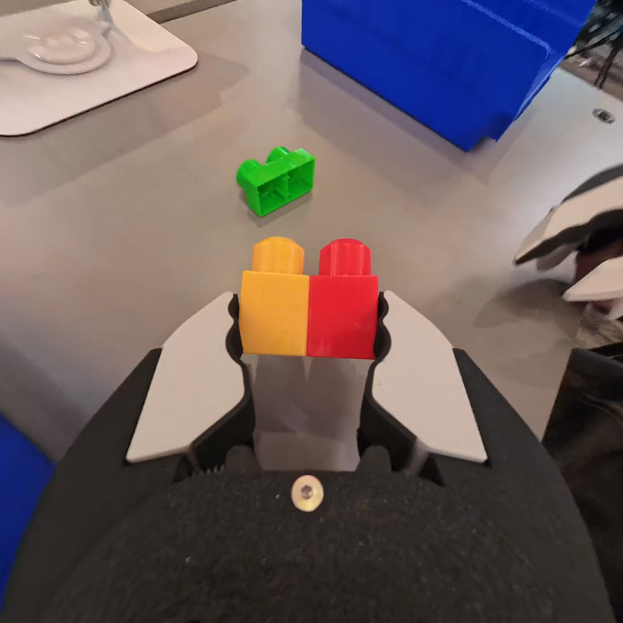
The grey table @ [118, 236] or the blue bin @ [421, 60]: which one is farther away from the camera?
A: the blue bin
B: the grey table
A
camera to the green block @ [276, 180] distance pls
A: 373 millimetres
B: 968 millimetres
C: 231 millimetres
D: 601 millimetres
C
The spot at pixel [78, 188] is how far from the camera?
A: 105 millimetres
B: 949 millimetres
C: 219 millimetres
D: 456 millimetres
C
